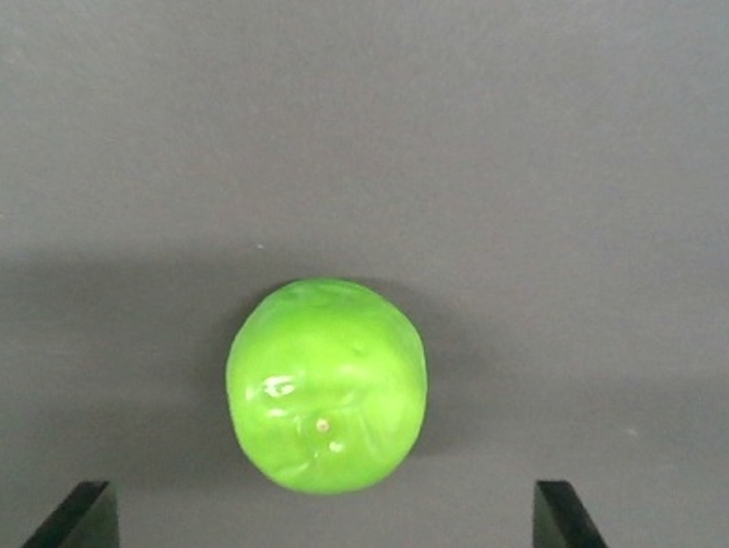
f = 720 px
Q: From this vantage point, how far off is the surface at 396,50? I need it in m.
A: 0.282 m.
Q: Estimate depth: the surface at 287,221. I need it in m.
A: 0.297 m.
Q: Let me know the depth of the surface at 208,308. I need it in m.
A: 0.304 m.
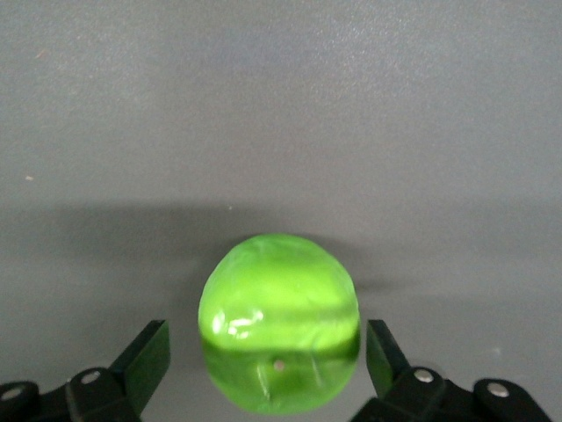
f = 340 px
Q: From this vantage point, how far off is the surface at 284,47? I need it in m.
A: 0.170 m.
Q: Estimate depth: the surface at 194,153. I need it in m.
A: 0.179 m.
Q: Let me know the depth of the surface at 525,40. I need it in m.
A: 0.172 m.
